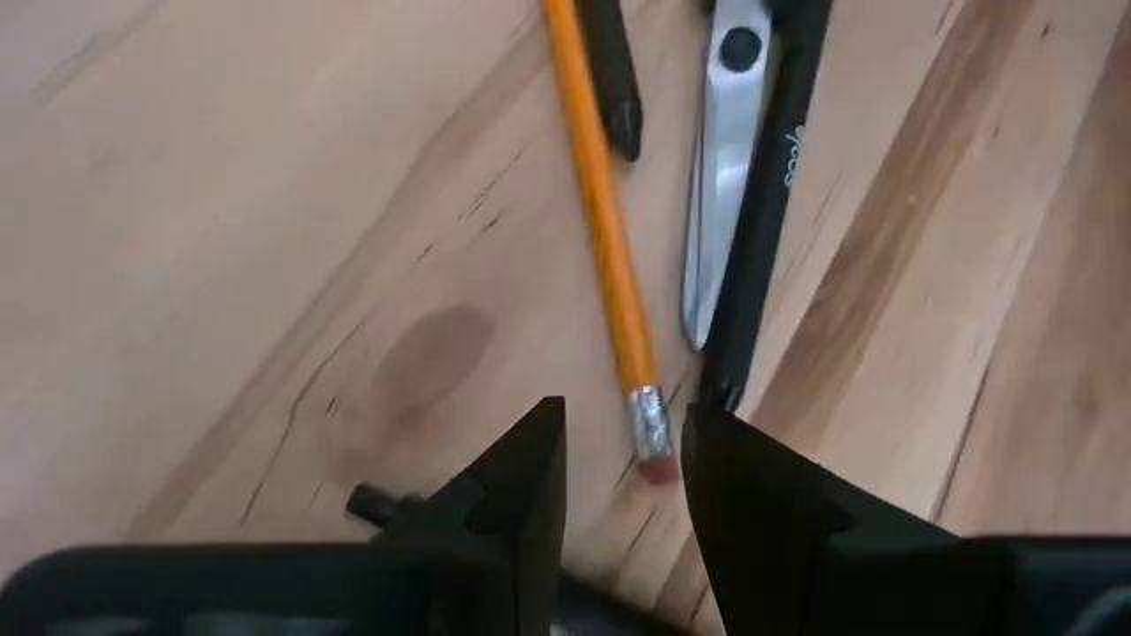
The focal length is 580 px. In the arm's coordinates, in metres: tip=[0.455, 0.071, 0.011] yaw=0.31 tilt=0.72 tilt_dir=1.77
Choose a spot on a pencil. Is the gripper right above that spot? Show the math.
Pencil: at (601, 211)
Going straight down, the gripper lands at: (618, 430)
Offset right in the picture ≈ -0.004 m
Offset up in the picture ≈ 0.050 m
Picture right, in the arm's axes = (cos(yaw), sin(yaw)) = (cos(0.31), sin(0.31)) = (0.952, 0.305)
Picture up, in the arm's axes = (-sin(yaw), cos(yaw)) = (-0.305, 0.952)
Move = offset right · picture right + offset up · picture up = -0.004 · (0.952, 0.305) + 0.050 · (-0.305, 0.952) = (-0.019, 0.046) m
New position = tip + move = (0.455, 0.071) + (-0.019, 0.046) = (0.436, 0.117) m
Length of the move = √((-0.019)² + 0.046²) = 0.050 m
Lined up (within 0.02 m)? 0.050 ≥ 0.02, so no
